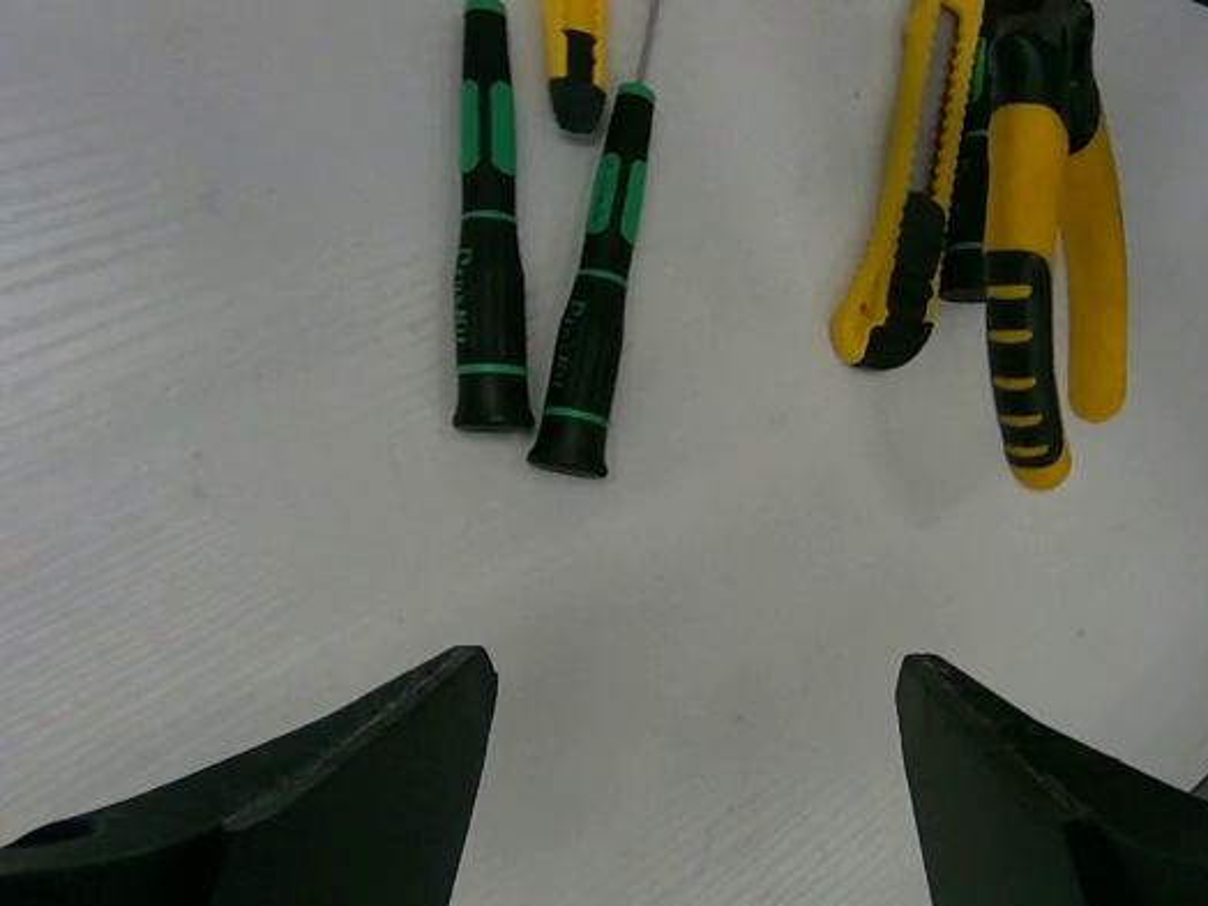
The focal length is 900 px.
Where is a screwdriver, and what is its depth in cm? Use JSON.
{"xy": [591, 333], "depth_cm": 21.3}
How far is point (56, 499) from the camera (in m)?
0.177
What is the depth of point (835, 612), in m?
0.269
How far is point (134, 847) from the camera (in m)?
0.069
